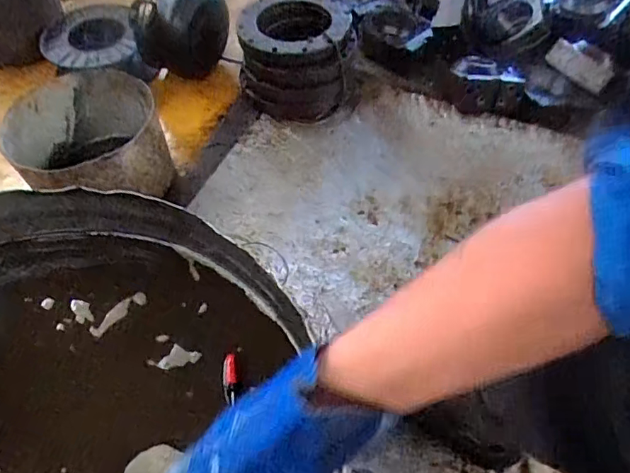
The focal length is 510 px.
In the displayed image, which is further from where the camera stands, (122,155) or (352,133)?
(352,133)

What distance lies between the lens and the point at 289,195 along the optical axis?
108.7 centimetres

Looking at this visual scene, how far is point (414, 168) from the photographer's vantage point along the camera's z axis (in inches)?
46.14

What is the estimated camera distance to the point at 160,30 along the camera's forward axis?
112.5 cm

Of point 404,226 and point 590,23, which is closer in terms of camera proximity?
point 404,226

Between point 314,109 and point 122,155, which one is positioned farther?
point 314,109

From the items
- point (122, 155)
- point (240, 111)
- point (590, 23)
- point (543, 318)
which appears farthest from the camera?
point (590, 23)

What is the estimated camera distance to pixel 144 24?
1118 millimetres

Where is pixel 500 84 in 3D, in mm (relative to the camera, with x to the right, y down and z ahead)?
(445, -365, 1216)

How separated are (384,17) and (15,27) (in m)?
0.965

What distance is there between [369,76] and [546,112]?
0.446 meters

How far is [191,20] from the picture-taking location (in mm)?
1078

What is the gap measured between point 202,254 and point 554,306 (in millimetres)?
402

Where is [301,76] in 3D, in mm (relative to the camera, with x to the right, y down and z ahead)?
(-32, -372, 1174)

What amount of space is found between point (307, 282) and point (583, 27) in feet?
3.280

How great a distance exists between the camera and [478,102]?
1223 millimetres

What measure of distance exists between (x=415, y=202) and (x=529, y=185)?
0.837 feet

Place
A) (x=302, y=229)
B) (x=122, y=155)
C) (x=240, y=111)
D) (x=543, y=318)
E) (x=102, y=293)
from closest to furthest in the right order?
1. (x=543, y=318)
2. (x=102, y=293)
3. (x=122, y=155)
4. (x=302, y=229)
5. (x=240, y=111)

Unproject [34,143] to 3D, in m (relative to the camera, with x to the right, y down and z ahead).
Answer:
(-0.554, -0.184, 1.002)

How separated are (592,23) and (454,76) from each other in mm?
369

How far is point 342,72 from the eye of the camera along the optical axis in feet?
3.910

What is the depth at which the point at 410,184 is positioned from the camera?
116.2cm

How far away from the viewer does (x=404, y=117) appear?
4.044 ft
